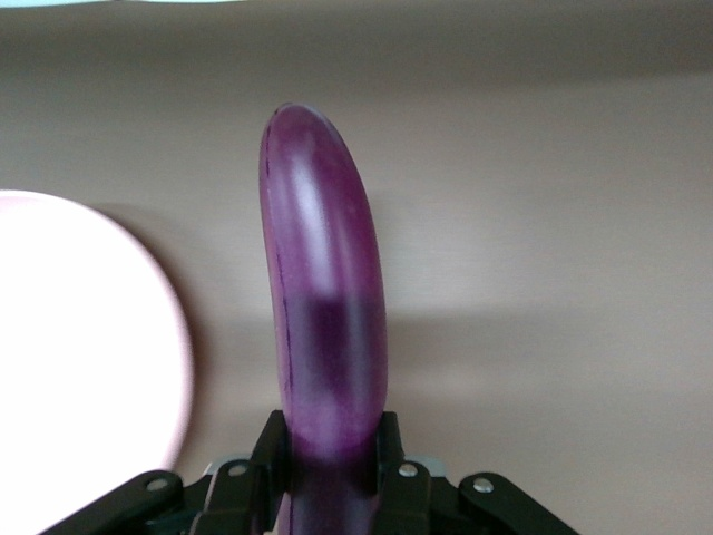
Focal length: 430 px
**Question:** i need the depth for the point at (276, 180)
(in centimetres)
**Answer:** approx. 12.9 centimetres

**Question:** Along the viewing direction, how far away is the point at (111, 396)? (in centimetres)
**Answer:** approx. 23.3 centimetres

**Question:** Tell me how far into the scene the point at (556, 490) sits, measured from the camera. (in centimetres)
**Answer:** approx. 23.1 centimetres

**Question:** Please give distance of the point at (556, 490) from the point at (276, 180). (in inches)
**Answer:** approx. 8.7 inches

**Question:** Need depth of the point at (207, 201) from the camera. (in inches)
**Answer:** approx. 9.8 inches

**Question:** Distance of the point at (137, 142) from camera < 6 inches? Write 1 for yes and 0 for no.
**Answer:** 0

